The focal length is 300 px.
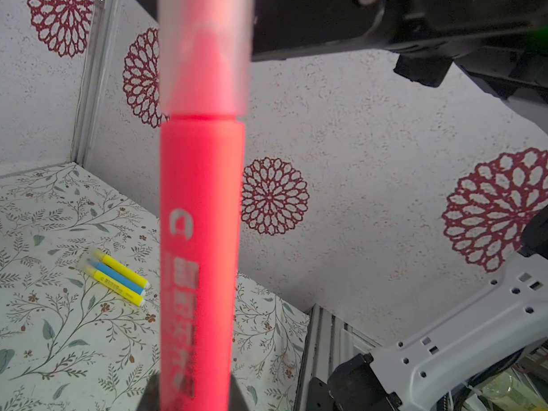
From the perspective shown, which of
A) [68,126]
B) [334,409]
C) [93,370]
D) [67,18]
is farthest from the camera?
[68,126]

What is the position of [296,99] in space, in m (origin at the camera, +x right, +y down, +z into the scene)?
(0.035, -0.197, 0.637)

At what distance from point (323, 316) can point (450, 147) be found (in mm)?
388

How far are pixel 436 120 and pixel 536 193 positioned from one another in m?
0.182

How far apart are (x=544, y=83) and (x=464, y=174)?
0.476 meters

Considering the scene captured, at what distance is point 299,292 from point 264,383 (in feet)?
0.923

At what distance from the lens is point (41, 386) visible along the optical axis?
292 millimetres

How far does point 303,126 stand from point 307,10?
21.93 inches

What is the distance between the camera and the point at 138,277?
0.493 metres

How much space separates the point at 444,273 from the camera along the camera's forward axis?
0.672 meters

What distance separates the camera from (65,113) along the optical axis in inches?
26.59

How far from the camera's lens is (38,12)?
1.686 ft

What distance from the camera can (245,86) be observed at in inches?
1.86

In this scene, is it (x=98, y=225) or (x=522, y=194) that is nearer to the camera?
(x=98, y=225)

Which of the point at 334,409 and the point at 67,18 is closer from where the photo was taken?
the point at 334,409

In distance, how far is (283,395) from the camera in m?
0.483

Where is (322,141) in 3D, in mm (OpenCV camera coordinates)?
(86, -118, 648)

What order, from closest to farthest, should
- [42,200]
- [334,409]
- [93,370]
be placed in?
[93,370]
[334,409]
[42,200]

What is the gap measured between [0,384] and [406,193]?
69.2 cm

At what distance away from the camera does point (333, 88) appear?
2.035 feet

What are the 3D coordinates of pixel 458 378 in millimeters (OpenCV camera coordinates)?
(183, 170, 368)

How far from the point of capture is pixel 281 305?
67.4cm

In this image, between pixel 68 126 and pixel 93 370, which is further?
pixel 68 126
